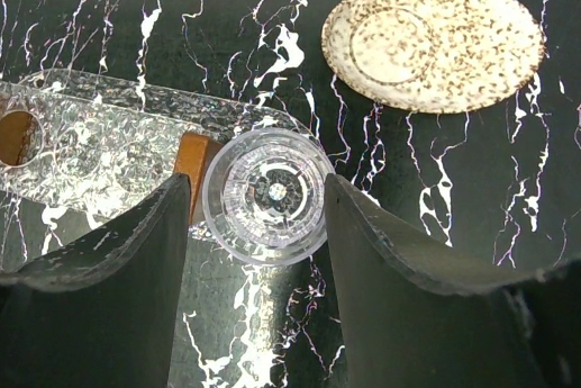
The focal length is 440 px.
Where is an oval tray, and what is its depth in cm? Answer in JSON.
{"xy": [434, 41], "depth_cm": 35.8}
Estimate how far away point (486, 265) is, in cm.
7.6
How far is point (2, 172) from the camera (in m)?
0.31
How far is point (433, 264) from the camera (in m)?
0.07
